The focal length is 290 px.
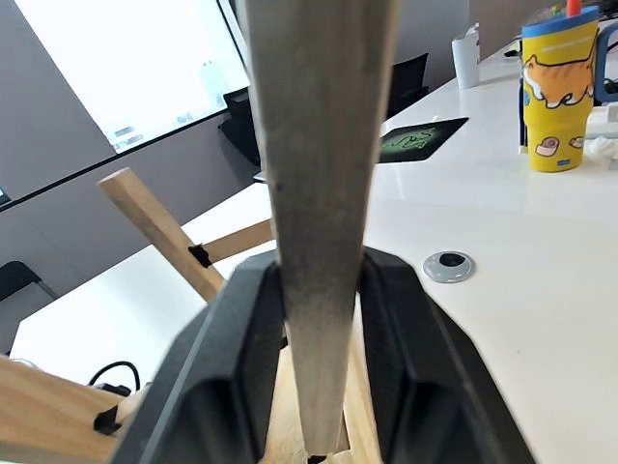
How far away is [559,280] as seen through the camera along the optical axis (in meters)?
0.294

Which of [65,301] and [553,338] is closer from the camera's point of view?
[553,338]

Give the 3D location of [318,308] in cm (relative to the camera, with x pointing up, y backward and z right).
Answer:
(-1.9, -9.0, 0.1)

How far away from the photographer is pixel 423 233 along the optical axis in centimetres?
43.7

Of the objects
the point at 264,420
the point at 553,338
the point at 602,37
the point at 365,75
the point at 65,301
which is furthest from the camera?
the point at 65,301

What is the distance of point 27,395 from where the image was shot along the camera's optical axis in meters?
0.143

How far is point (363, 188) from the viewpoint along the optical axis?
67 mm

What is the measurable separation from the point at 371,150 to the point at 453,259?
0.343 metres

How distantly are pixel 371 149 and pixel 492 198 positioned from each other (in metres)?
0.476

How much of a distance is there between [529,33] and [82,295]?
98.2cm

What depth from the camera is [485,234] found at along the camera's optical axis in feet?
1.276

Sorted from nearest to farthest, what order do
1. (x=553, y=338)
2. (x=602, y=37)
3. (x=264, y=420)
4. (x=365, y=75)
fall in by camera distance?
(x=365, y=75) → (x=264, y=420) → (x=553, y=338) → (x=602, y=37)

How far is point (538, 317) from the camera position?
26.9cm

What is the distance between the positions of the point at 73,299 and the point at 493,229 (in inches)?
34.58

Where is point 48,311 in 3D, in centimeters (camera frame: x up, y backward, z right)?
(-15.3, -68.6, -62.2)

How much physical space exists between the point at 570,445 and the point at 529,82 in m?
0.453

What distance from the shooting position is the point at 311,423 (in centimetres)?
13.7

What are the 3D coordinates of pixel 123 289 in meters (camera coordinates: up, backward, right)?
(-0.094, -0.644, -0.419)

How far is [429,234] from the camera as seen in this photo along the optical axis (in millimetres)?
430

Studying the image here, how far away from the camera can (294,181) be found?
65 millimetres

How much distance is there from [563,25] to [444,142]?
14.61 inches

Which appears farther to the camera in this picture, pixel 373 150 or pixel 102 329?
pixel 102 329

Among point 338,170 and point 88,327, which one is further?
point 88,327
